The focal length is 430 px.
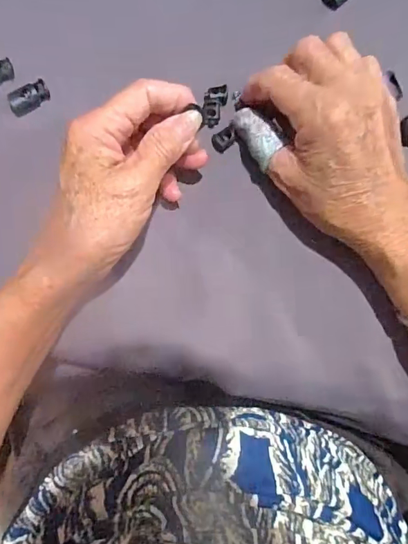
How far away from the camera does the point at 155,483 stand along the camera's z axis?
10.84 inches

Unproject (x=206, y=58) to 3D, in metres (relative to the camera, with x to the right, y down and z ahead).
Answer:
(0.001, -0.327, 0.688)

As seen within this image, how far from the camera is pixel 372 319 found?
30.7 cm

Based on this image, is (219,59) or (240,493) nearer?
(240,493)

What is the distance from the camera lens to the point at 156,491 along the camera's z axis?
0.271 meters

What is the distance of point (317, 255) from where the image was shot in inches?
12.17

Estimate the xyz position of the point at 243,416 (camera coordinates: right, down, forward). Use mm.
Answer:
(28, 105, 311)

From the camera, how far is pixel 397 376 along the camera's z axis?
0.305m

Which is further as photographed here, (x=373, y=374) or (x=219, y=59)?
(x=219, y=59)

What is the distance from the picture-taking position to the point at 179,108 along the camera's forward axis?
257 mm

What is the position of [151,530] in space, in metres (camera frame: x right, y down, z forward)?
(-0.031, 0.152, 0.245)

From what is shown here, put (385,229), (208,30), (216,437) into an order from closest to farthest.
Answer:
(385,229)
(216,437)
(208,30)

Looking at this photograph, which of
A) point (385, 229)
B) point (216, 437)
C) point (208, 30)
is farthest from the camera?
point (208, 30)

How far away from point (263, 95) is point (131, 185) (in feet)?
0.348

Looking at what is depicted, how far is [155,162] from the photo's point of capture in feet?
0.788

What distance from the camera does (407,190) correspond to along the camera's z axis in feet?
0.884

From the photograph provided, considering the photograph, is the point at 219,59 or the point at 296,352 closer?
the point at 296,352

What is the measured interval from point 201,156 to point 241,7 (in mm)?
496

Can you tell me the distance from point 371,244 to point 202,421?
0.164 metres

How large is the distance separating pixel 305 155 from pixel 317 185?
0.019 metres

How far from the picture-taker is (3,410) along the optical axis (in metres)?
0.263

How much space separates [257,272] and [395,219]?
0.297ft

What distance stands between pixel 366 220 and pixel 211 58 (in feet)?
1.721
